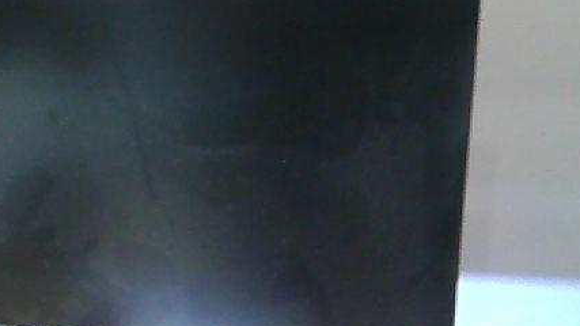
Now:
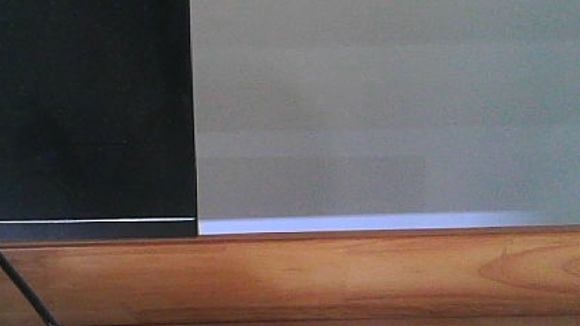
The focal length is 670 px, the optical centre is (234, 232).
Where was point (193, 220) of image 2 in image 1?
out of view
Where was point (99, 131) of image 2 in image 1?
[355, 286]
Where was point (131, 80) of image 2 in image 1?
[393, 242]
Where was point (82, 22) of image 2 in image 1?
[350, 184]
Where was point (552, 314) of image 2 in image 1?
out of view
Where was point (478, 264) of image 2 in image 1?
out of view
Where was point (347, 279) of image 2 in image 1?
out of view
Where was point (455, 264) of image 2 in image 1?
out of view
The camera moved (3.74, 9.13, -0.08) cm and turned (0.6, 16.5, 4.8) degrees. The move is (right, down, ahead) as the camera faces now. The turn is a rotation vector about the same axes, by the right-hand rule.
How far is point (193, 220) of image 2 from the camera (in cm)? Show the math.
Same point in image 1: out of view, so can't triangulate
Depth by eye: about 40.1 cm
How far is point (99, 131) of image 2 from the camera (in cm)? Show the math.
Same point in image 1: (355, 286)
Lens distortion: small
Without the rotation = (355, 286) rotated by (-0.6, -16.5, -4.8) degrees = (165, 290)
Shift in y = 290 - 131 = 159 px
Pixels from centre = 290 - 232 = 58 px
Depth = (focal length * move down - pixels from centre * move ahead) / shift = (670 * 9.13 - 58 * (-0.08)) / 159 = (6117.1 - (-4.64)) / 159 = 6121.74 / 159 = 38.5 cm
